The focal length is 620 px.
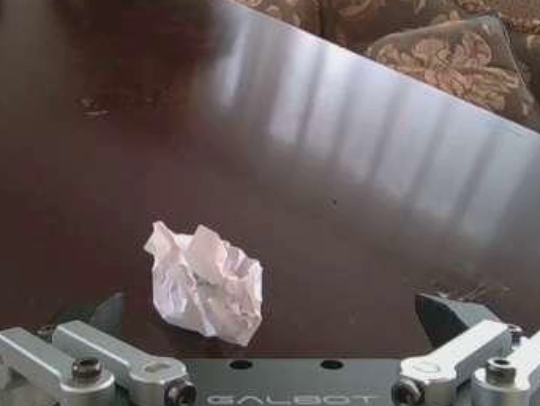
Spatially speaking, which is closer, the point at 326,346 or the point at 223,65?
the point at 326,346

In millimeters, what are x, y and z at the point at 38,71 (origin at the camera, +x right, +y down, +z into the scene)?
(-145, -82, 375)

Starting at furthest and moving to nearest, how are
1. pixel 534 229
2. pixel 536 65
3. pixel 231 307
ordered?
pixel 536 65 → pixel 534 229 → pixel 231 307

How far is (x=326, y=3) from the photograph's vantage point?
1506 mm

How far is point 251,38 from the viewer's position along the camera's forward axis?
48.9 cm

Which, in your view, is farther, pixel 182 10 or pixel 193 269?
pixel 182 10

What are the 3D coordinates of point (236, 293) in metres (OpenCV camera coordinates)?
(-0.013, 0.033, 0.231)

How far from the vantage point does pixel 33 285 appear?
0.781 ft

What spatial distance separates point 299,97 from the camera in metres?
0.42

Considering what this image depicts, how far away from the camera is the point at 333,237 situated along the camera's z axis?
304 mm

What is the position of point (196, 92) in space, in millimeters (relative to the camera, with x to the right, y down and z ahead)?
(-48, -72, 396)

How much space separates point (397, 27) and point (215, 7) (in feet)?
3.27

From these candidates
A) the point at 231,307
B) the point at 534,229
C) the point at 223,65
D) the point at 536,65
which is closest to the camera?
the point at 231,307

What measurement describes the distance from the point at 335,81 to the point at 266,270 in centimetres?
22.2

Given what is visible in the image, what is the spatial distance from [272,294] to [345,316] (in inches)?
1.24

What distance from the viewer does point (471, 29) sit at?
135.3cm

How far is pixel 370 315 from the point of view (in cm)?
26.5

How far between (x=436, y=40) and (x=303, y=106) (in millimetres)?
1038

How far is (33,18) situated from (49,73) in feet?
0.29

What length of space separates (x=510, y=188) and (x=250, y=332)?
8.70 inches

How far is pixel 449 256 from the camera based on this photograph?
0.31 metres

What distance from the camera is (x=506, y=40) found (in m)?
1.35

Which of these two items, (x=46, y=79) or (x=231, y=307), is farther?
(x=46, y=79)
